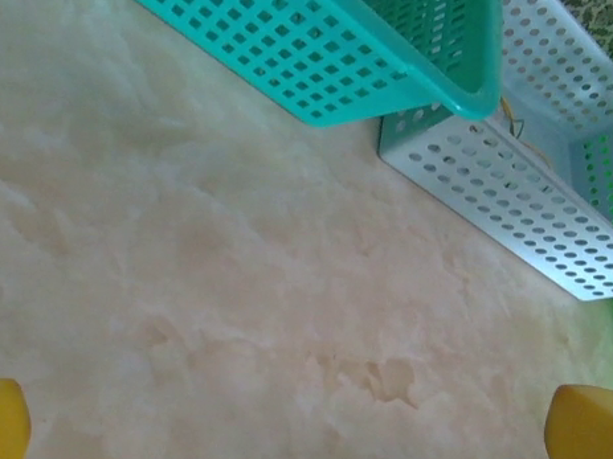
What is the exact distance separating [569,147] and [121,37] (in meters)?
0.49

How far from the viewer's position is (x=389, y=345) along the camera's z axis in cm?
31.4

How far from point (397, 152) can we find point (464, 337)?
134 millimetres

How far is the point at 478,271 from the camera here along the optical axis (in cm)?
39.8

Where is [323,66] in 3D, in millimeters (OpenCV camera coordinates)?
(8, -82, 260)

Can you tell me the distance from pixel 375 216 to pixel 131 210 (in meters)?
0.16

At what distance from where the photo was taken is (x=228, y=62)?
290 millimetres

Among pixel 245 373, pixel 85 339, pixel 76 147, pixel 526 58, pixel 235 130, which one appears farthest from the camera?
pixel 526 58

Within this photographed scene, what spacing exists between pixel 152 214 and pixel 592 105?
47.6 cm

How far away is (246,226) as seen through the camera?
0.27 meters

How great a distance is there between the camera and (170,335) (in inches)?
9.05

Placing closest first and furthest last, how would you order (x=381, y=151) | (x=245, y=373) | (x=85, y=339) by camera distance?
(x=85, y=339)
(x=245, y=373)
(x=381, y=151)

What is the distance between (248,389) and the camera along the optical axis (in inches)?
9.70

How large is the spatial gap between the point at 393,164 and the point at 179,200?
0.17 m

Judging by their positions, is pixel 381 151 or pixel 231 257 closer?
pixel 231 257

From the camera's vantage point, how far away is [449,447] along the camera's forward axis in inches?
12.63

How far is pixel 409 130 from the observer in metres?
0.34

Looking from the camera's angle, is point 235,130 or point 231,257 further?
point 235,130

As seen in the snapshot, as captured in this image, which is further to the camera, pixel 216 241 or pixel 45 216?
pixel 216 241

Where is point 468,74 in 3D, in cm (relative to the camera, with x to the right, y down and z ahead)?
(8.4, -8.1, 27.3)

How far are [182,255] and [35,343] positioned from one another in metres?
0.07

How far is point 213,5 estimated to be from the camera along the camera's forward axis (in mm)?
247

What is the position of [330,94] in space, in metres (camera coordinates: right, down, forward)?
(0.013, -0.073, 0.282)
